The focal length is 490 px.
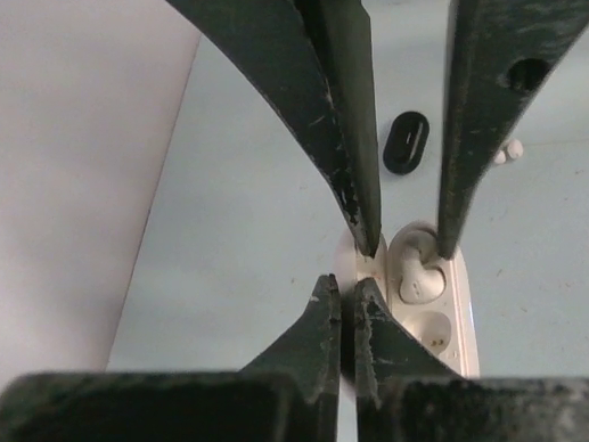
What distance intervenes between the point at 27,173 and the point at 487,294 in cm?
49.7

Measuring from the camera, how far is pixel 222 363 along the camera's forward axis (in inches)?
21.24

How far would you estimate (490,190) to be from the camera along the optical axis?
43.0 cm

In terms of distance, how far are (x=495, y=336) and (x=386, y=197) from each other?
0.559 feet

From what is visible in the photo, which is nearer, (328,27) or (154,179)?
(328,27)

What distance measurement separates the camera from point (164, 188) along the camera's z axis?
2.227 ft

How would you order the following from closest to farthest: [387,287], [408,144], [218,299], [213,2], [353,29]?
[213,2]
[353,29]
[387,287]
[408,144]
[218,299]

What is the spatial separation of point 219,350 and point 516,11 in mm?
522

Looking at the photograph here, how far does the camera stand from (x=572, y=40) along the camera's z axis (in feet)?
0.238

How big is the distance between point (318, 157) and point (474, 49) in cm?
4.8

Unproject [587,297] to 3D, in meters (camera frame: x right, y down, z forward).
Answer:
(0.231, 0.061, 0.361)

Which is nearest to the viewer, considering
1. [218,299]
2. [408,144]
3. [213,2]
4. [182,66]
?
[213,2]

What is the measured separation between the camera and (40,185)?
58.5 cm

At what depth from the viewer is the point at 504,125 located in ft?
0.319

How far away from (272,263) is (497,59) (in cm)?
47.1

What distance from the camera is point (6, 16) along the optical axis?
550 millimetres

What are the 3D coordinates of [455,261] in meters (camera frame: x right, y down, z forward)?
(0.051, 0.013, 0.151)

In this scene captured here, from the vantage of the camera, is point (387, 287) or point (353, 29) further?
point (387, 287)

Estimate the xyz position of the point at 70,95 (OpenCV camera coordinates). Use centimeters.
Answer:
(-25.8, -14.6, 60.6)

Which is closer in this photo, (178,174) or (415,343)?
(415,343)

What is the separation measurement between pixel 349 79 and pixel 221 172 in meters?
0.529

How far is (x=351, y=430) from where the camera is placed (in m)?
0.086

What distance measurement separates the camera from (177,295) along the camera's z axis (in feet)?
1.994
